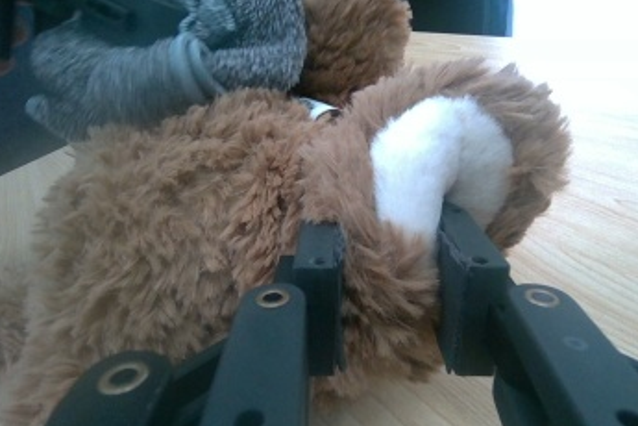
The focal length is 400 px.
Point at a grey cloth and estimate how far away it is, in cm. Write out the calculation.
Pixel: (235, 49)
Edges: (39, 79), (303, 25)
Span in pixels = sqrt((303 - 39)**2 + (79 - 25)**2) = 269 px
Actual span ~ 10.8 cm
Depth = focal length * actual span / span in pixels = 400 * 10.8 / 269 = 16.1 cm
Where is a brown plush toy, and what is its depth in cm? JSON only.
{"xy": [182, 202], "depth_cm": 10.0}
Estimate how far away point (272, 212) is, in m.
0.095
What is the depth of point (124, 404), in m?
0.049
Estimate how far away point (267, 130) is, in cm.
11.0
